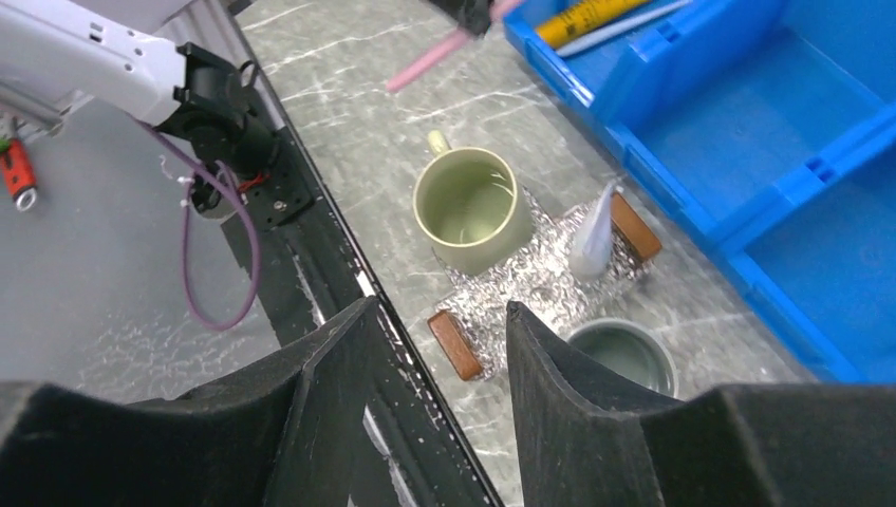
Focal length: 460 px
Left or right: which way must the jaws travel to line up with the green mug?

right

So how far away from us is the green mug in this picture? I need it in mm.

472

